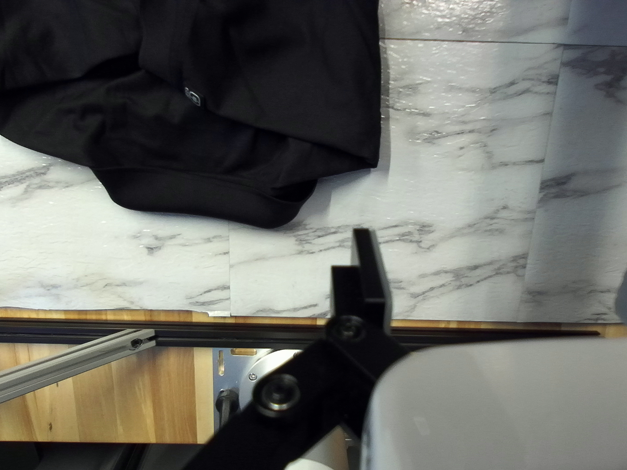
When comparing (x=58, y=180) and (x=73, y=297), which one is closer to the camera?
(x=58, y=180)

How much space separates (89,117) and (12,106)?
0.074 metres

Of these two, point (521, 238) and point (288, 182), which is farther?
point (521, 238)

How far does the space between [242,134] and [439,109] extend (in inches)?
7.27

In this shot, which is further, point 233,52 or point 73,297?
point 73,297

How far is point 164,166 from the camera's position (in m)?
0.424

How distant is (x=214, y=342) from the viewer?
0.481m

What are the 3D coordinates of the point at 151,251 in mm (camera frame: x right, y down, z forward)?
(-163, 17, 462)

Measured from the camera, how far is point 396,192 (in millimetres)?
452

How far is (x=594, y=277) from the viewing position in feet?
1.579

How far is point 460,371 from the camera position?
7.2 cm

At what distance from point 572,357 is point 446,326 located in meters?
0.438

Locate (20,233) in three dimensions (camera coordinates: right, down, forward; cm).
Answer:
(-28.9, -0.2, 45.3)

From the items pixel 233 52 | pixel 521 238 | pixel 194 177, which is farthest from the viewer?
pixel 521 238

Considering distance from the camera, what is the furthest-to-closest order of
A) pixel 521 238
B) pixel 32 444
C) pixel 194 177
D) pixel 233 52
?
pixel 32 444, pixel 521 238, pixel 194 177, pixel 233 52

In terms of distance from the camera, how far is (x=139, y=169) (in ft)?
1.376

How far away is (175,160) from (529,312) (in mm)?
394

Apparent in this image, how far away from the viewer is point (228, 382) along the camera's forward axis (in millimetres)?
506

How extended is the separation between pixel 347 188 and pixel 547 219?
0.674ft

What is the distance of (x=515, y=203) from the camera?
458 millimetres

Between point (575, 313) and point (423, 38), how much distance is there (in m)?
0.327

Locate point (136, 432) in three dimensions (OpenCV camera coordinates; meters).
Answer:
(-0.203, 0.227, 0.527)

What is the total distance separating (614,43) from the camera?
1.374ft
